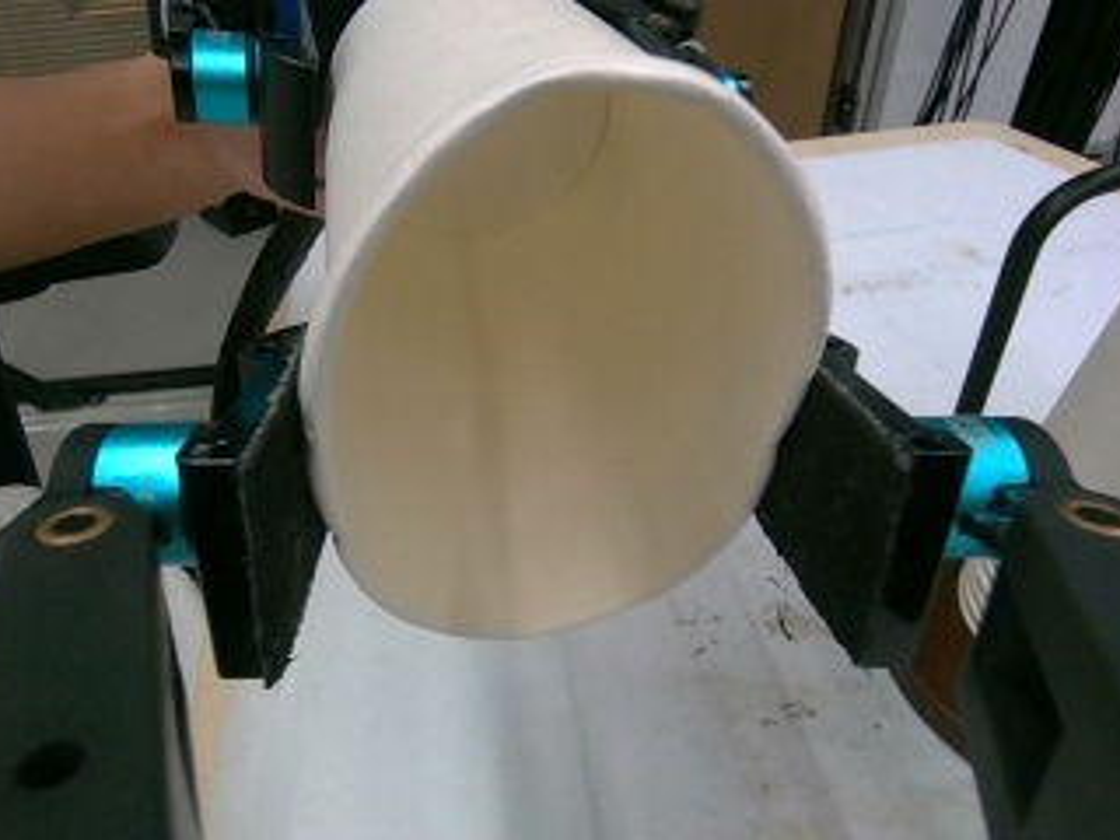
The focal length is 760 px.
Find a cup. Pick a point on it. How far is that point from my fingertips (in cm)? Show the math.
Where the fingertips would meet: at (539, 463), depth ≈ 11.2 cm
Cup: at (561, 351), depth ≈ 14.8 cm
Forward = object depth - fingertip depth = 14.8 - 11.2 = 3.6 cm
Right of the fingertips ≈ 0.7 cm
Down from the fingertips ≈ -2.0 cm
Distance = √(forward² + right² + down²) = √(3.6² + 0.7² + (-2.0)²) = 4.2 cm
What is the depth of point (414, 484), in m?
0.116
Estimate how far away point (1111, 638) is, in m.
0.060
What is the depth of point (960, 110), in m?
1.177
